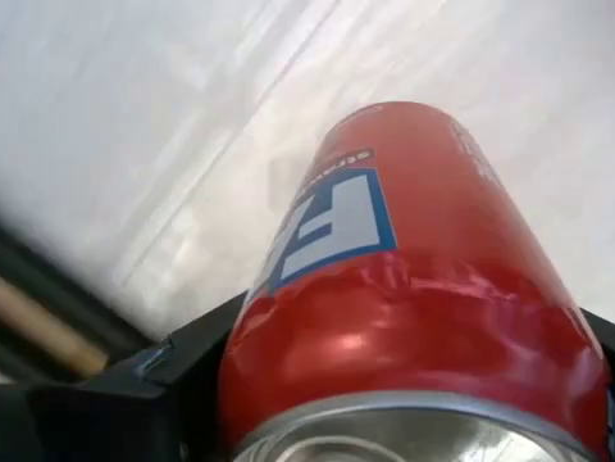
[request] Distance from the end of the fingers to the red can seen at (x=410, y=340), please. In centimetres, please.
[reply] Close to 5.5 centimetres.
